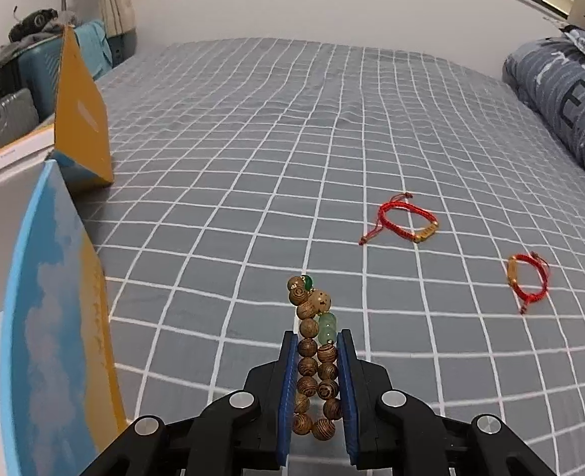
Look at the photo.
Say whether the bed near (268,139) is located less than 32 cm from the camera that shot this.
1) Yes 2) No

2

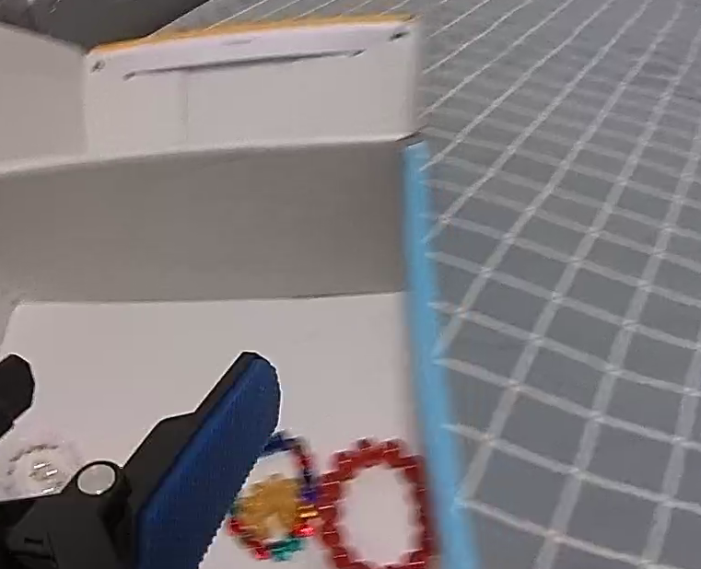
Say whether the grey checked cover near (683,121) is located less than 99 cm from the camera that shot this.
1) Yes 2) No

1

